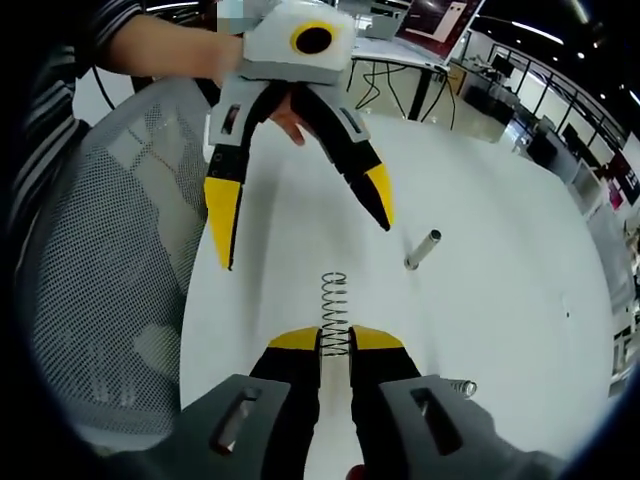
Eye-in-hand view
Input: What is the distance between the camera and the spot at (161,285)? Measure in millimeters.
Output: I'd say 178 mm.
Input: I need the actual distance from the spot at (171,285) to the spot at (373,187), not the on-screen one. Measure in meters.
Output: approx 0.233 m
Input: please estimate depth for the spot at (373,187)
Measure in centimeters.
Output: That's 14.4 cm.
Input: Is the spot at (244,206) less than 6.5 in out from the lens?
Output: Nope
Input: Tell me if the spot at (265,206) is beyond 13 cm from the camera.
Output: Yep
